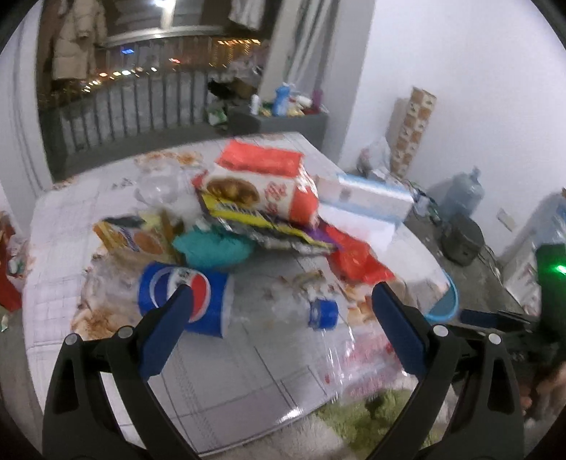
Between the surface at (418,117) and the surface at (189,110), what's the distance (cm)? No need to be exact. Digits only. 212
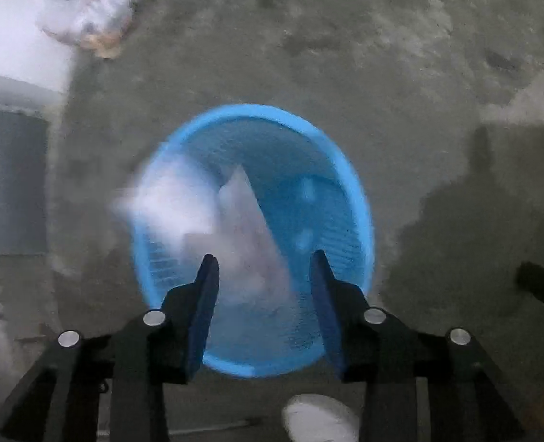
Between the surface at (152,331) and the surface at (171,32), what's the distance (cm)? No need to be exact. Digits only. 73
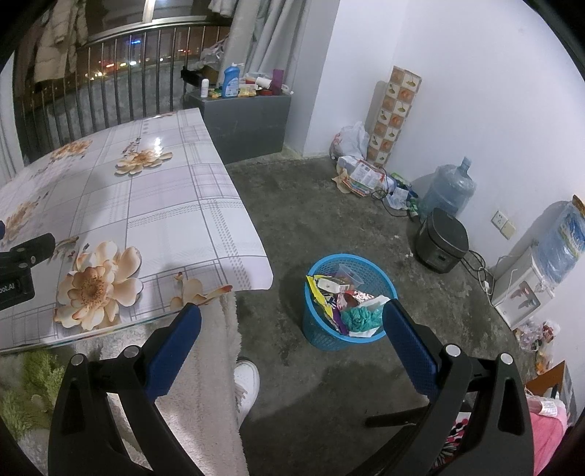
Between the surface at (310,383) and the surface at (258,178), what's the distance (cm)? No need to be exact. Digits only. 99
